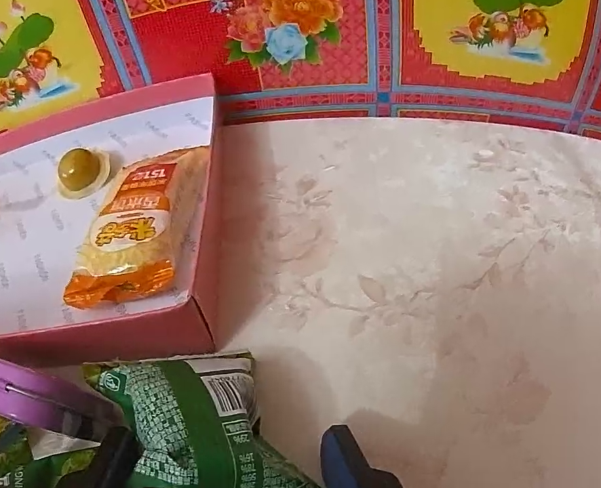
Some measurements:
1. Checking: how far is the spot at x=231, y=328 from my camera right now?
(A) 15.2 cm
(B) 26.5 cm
A
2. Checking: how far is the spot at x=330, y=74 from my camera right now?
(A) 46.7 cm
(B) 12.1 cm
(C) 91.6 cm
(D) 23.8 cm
D
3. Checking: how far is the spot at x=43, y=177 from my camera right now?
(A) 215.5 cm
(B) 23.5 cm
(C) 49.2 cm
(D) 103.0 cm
B
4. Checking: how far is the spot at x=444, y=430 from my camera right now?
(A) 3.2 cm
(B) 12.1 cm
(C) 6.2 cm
B
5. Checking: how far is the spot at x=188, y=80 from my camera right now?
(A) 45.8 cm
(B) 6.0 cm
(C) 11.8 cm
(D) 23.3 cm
D
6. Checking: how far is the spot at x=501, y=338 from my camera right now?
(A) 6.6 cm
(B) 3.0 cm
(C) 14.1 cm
C
